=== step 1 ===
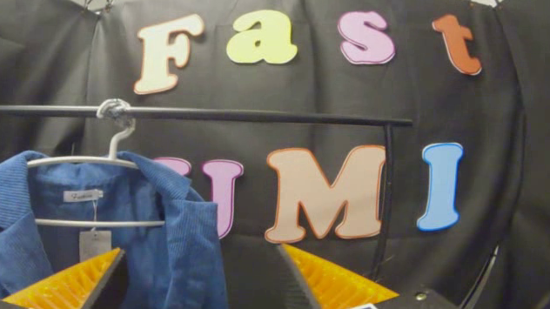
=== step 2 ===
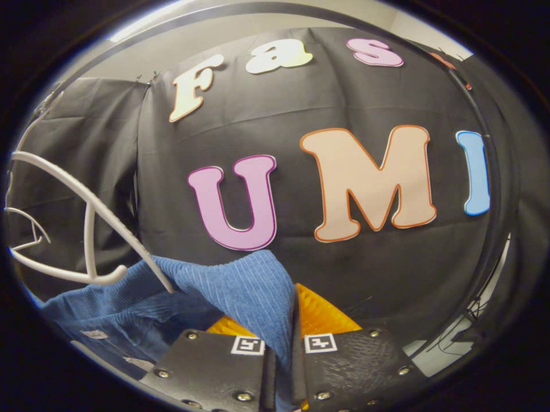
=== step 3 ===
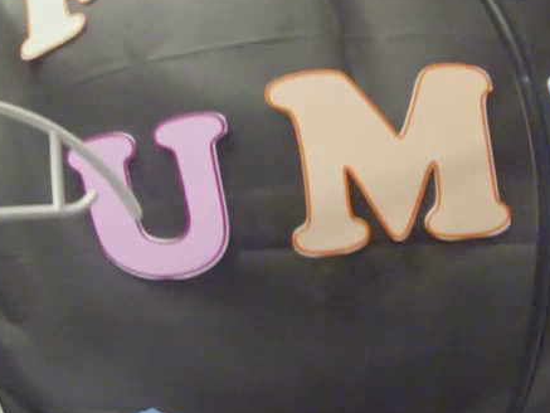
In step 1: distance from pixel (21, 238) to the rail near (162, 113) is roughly 25.9 centimetres
